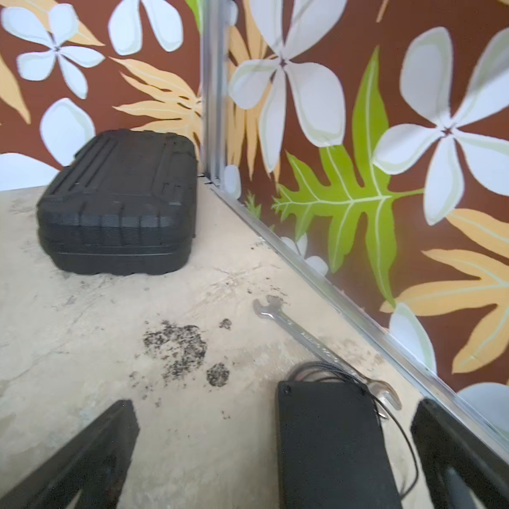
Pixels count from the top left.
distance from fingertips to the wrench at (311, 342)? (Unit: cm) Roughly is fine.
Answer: 18cm
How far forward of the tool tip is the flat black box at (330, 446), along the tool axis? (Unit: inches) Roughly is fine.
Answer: 2in
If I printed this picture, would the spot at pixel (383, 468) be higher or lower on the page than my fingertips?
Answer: lower
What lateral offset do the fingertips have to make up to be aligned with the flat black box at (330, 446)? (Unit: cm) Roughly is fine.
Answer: right: 4cm
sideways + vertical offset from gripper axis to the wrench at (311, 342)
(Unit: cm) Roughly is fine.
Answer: right: 3cm, down: 10cm
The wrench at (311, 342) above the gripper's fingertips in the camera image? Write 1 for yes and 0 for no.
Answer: 1
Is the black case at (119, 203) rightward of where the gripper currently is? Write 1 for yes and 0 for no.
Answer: 0
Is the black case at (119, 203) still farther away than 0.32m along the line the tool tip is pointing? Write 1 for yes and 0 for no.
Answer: 0
